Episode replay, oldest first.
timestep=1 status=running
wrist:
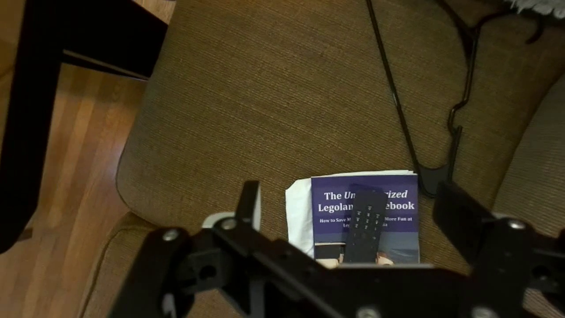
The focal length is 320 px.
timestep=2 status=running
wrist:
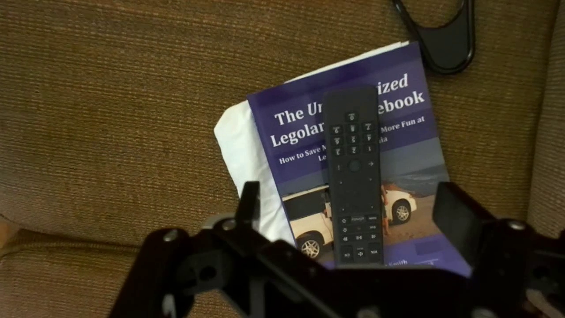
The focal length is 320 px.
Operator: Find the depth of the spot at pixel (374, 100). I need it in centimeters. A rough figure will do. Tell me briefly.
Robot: 26 centimeters, roughly.
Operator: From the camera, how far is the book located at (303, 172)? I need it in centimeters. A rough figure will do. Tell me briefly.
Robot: That's 30 centimeters.
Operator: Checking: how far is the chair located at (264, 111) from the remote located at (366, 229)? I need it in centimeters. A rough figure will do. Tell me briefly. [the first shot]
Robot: approx 23 centimeters
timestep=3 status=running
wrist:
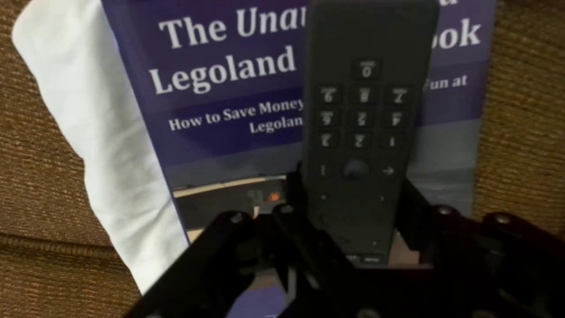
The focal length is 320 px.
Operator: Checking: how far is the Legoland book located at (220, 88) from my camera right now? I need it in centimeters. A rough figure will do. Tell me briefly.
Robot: 14 centimeters or so.
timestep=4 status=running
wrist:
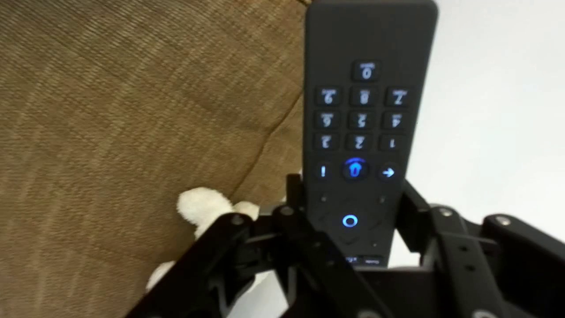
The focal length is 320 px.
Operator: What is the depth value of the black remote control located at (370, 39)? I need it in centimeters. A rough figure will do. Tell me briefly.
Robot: Somewhere near 12 centimeters.
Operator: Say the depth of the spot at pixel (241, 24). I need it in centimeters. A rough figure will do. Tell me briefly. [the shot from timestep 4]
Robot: It's about 32 centimeters away.
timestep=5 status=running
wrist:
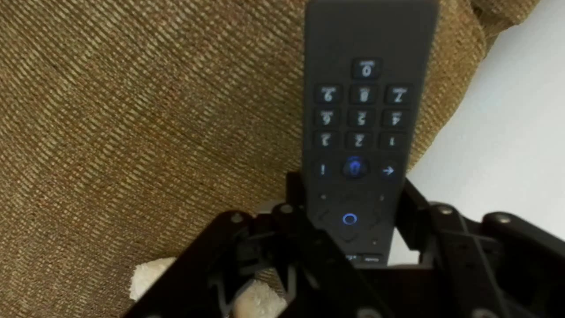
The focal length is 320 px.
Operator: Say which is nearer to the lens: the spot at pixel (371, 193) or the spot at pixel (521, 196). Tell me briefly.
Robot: The spot at pixel (371, 193) sits closer.
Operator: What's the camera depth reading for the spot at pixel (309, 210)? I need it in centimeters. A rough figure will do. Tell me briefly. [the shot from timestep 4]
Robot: The depth is 15 centimeters.
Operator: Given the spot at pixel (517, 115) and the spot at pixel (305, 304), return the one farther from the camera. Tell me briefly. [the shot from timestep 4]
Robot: Farther: the spot at pixel (517, 115)
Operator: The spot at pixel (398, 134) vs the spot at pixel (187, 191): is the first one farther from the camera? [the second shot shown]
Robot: no
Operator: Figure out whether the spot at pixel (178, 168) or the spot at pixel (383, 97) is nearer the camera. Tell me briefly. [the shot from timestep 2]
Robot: The spot at pixel (383, 97).
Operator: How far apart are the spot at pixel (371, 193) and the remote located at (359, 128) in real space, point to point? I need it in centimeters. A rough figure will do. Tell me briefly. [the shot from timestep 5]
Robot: I'd say 3 centimeters.
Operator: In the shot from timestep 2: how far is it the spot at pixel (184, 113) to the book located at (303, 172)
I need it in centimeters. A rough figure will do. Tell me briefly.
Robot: Roughly 13 centimeters.
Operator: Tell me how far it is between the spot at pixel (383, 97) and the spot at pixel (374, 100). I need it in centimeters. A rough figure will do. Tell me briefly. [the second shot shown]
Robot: roughly 3 centimeters
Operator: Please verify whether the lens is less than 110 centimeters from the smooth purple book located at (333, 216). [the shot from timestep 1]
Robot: yes
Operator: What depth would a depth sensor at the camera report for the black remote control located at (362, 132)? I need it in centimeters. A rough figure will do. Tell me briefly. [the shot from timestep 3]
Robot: That's 13 centimeters.
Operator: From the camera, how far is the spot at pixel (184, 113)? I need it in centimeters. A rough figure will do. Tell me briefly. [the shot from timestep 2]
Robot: It's roughly 32 centimeters from the lens.
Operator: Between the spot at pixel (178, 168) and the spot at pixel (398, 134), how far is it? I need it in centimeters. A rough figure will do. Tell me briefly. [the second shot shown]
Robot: Around 22 centimeters, point to point.
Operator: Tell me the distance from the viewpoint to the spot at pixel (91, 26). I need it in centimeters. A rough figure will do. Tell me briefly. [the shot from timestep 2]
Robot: 30 centimeters.
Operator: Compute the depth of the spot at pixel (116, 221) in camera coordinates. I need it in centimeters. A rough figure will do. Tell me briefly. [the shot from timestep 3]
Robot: About 17 centimeters.
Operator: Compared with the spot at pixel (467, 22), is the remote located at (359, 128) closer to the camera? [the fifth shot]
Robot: yes
